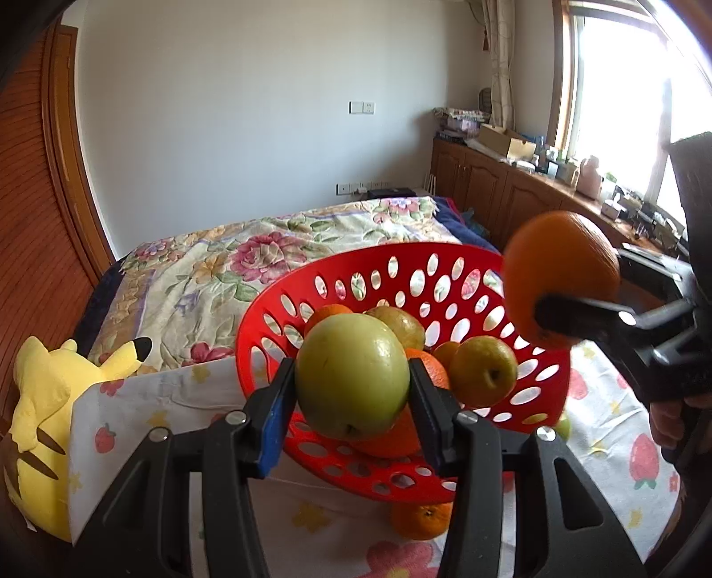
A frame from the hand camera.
**how far is the pale apple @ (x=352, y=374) from the camera along each axis (x right, y down, z forward)? give three numbers in mm.**
(-1, 27, 91)

